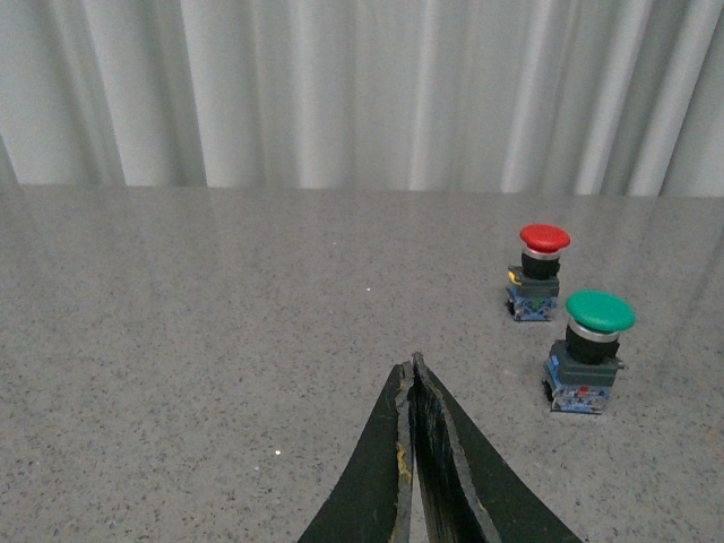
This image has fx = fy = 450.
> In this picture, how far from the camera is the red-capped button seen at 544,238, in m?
0.346 meters
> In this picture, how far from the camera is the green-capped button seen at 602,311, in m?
0.261 meters
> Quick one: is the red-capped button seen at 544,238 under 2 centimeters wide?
no
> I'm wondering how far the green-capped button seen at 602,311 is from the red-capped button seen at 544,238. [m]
0.099 meters
